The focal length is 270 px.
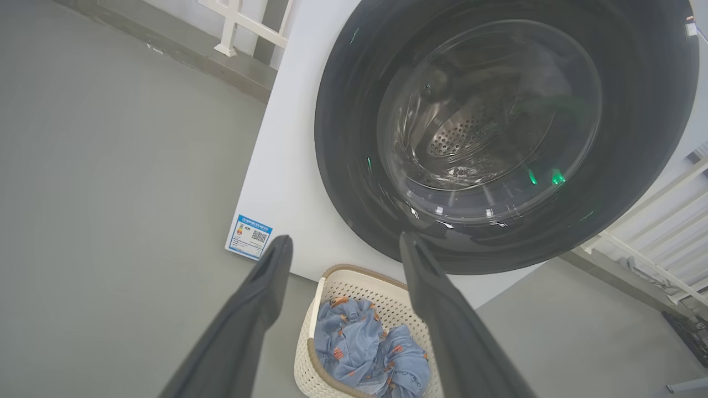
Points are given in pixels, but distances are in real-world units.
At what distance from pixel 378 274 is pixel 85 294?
0.495m

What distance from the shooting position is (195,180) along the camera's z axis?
68.3 cm

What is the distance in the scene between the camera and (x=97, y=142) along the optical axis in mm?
624

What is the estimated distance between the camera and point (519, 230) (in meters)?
0.449

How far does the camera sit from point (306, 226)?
1.662ft

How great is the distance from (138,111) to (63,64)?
27.3 centimetres

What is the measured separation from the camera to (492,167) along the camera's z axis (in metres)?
0.471

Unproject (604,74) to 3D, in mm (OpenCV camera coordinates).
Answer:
(318, -152, 329)

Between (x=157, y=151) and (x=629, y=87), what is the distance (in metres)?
0.925

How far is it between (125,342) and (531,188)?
26.87 inches

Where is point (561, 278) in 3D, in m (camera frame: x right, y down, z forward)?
(0.998, 0.404, 1.279)

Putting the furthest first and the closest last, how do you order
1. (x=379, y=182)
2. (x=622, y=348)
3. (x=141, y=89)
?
(x=622, y=348) → (x=141, y=89) → (x=379, y=182)

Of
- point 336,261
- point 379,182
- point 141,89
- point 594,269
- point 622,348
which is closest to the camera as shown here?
point 379,182

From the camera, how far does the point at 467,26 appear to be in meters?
0.315

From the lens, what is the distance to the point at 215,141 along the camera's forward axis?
805 millimetres

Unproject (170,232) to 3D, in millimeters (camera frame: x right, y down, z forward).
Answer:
(-374, 80, 552)

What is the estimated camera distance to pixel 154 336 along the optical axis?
0.419m

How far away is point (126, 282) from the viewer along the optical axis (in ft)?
1.485

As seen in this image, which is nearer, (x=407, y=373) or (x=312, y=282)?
(x=407, y=373)

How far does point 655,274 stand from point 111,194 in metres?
2.651

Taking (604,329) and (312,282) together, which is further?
(604,329)

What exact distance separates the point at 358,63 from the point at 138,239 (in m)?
0.520
